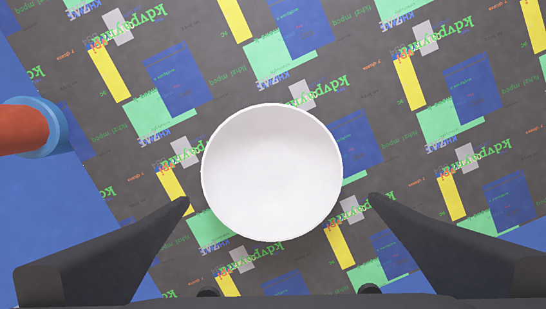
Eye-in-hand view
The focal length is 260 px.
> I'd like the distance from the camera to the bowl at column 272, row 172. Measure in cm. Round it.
41 cm
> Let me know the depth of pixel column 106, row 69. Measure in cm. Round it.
38 cm
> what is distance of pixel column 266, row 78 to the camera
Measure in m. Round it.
0.39 m
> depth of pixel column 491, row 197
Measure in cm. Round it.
43 cm
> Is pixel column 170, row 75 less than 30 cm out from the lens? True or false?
false
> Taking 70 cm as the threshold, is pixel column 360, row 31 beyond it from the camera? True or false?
false
